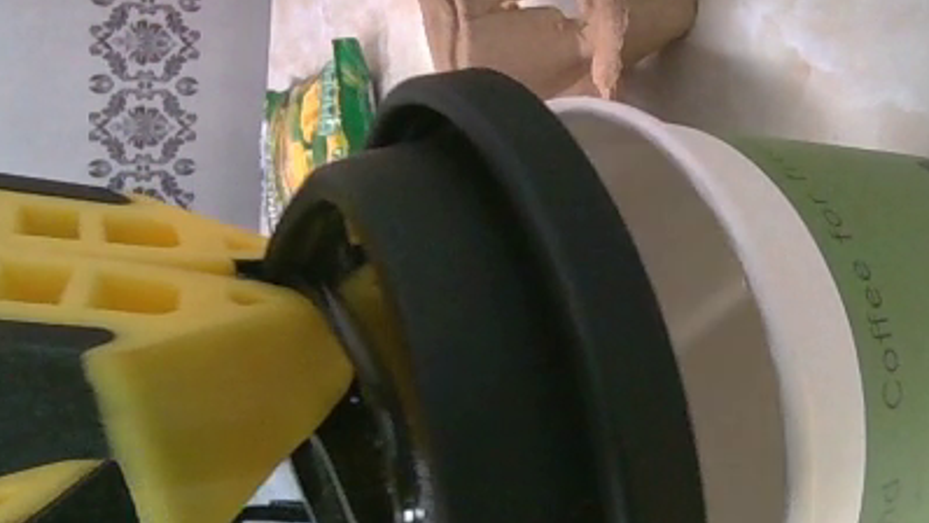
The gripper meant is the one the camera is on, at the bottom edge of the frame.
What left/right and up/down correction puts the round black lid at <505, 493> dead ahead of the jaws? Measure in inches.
Left 0.3 inches, up 0.4 inches.

